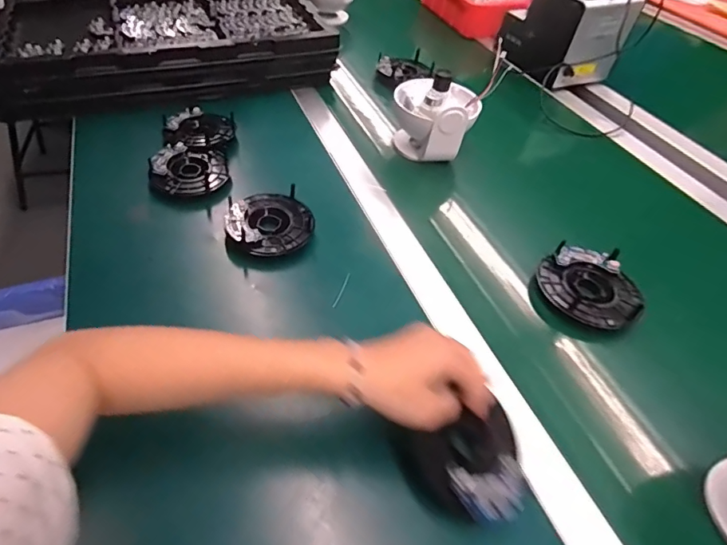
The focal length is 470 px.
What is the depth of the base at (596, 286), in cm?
49.7
